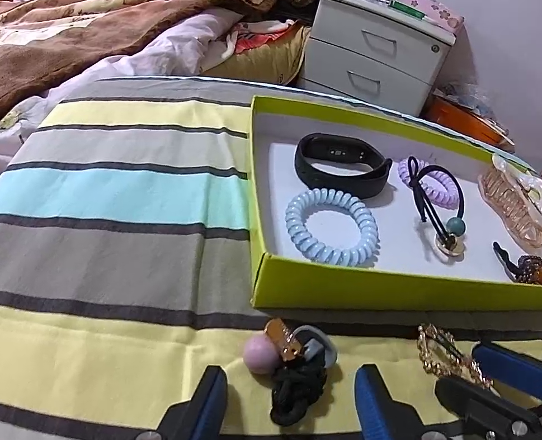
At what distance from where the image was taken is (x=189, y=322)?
0.134 metres

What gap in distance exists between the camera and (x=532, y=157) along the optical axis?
1140 millimetres

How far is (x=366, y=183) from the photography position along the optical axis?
0.201m

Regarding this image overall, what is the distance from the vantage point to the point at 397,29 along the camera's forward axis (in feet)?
2.612

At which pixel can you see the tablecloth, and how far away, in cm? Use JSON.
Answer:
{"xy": [99, 259], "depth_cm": 14.9}

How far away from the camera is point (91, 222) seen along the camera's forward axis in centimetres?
16.4

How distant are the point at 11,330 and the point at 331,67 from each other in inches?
39.97

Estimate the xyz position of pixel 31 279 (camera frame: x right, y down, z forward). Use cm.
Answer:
(-11.4, 2.2, 13.3)

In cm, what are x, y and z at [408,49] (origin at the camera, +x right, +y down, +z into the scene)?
(36.0, -48.8, 81.5)

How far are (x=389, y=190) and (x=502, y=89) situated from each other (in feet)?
4.227

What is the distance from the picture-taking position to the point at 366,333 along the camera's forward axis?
146 mm

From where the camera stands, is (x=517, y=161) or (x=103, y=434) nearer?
(x=103, y=434)

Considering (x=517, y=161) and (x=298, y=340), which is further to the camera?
(x=517, y=161)

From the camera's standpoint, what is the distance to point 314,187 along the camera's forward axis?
205mm

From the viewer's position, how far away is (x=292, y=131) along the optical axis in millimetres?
245

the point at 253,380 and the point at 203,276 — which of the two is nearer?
the point at 253,380

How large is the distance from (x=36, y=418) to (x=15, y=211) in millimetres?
121

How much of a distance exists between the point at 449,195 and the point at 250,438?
212mm

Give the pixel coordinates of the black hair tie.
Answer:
(297, 393)
